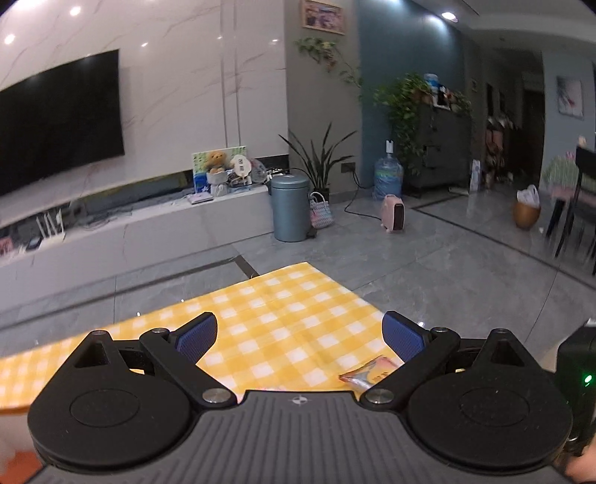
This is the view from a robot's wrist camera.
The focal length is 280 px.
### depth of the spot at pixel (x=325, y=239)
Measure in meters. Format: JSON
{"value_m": 1.843}

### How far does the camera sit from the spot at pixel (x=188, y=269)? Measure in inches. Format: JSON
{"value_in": 60.2}

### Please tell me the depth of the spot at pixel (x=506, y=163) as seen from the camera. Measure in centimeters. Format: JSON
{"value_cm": 398.8}

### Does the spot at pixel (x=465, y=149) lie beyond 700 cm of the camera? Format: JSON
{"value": false}

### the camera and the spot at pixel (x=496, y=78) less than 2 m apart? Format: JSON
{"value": false}

